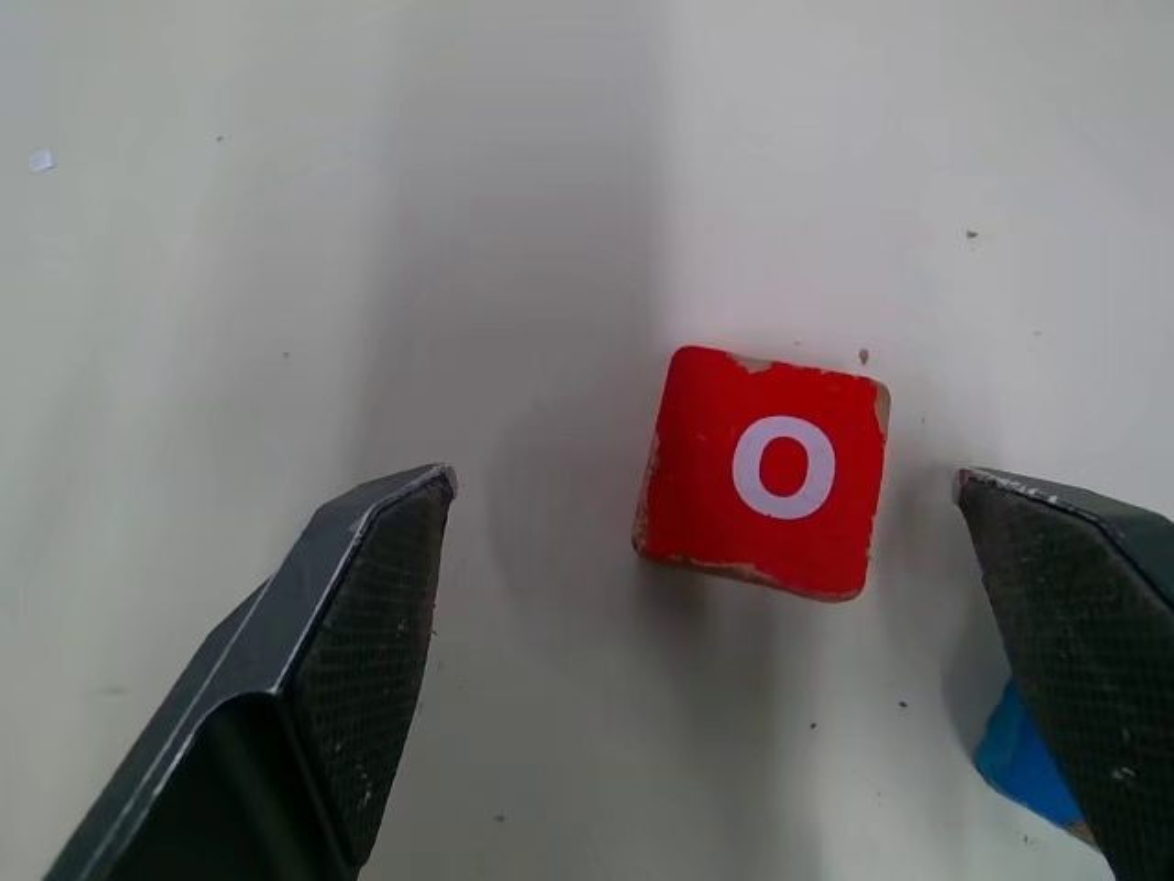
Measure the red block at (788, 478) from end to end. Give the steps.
Physical span ≈ 3.1 cm
Opposite edges: (652, 453), (878, 495)
Apparent span = √((878 - 652)² + (495 - 453)²) = 230 px
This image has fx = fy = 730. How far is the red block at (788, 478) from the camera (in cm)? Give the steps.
Depth = focal length · physical span / apparent span = 730 · 3.1 / 230 = 9.8 cm
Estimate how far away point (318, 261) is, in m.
0.124
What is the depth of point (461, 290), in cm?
12.2
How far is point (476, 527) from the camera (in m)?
0.110
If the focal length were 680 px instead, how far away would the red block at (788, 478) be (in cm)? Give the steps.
Depth = focal length · physical span / apparent span = 680 · 3.1 / 230 = 9.2 cm
